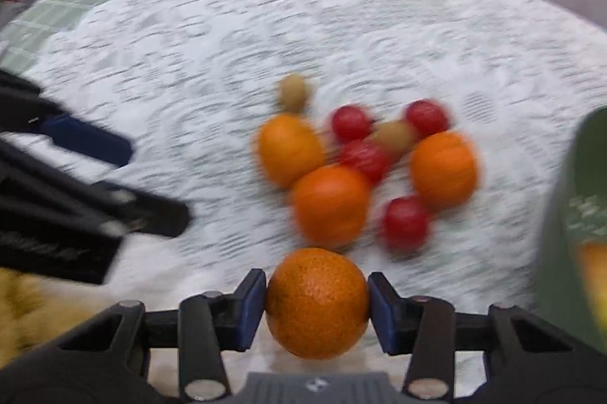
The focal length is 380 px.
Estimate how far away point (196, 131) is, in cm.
26.1
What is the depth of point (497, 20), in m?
0.365
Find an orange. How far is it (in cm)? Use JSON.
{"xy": [317, 301], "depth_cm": 12.7}
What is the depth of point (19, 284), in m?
0.178
